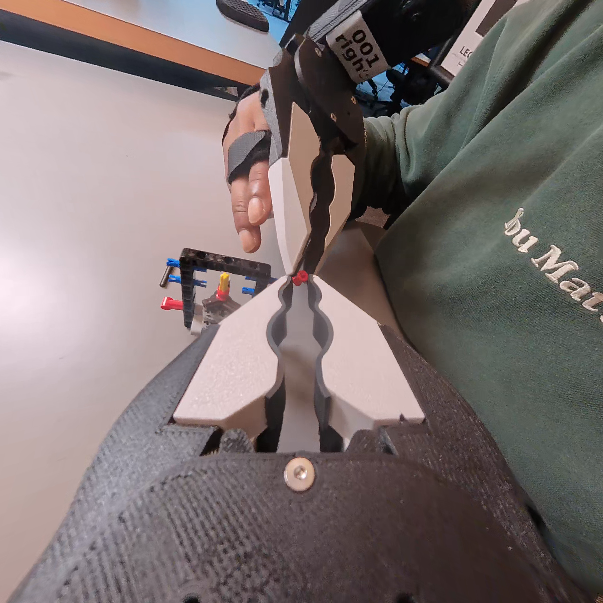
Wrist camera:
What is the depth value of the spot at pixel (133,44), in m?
0.409 m
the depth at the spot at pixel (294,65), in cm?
15.8 cm
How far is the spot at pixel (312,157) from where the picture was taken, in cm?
15.8 cm
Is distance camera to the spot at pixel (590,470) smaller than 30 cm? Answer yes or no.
yes
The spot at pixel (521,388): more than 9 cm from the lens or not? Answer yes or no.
yes
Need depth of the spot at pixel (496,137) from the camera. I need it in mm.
227 mm
